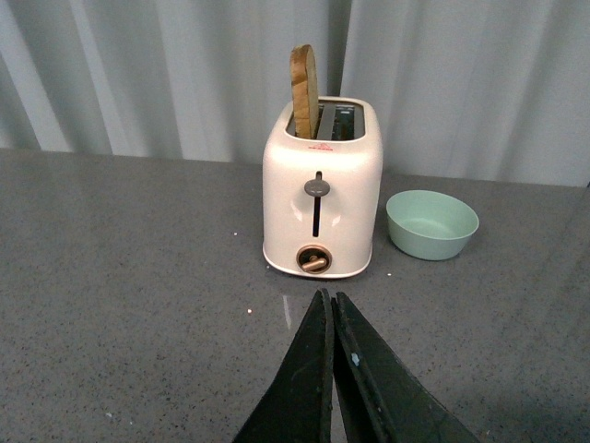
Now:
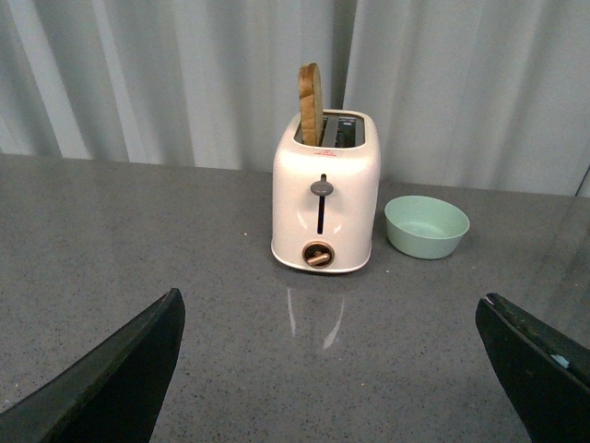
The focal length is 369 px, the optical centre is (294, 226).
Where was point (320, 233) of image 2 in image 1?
[315, 235]
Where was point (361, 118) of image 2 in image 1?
[361, 106]
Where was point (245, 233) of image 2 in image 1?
[235, 233]
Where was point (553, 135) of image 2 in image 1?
[566, 122]
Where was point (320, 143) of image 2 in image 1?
[315, 135]
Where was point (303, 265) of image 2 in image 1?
[298, 270]
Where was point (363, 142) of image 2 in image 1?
[363, 134]
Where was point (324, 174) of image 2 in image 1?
[319, 172]
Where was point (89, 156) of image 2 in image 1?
[70, 149]
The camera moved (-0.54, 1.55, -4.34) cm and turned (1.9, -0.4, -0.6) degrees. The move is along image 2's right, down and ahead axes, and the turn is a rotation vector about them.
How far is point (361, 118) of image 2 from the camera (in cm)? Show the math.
In image 1: (361, 106)
Lens distortion: small
Corrected for the turn = (361, 106) rotated by (-1.9, 0.4, 0.6) degrees = (364, 120)
Parallax in x = 364 − 361 = 3 px, too small to triangulate
Depth by eye ≈ 53.6 cm
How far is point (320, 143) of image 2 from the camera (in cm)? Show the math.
In image 1: (315, 135)
Lens distortion: small
Corrected for the turn = (315, 135) rotated by (-1.9, 0.4, 0.6) degrees = (318, 148)
Parallax in y = 148 − 143 = 5 px, too small to triangulate
Depth by eye ≈ 47.6 cm
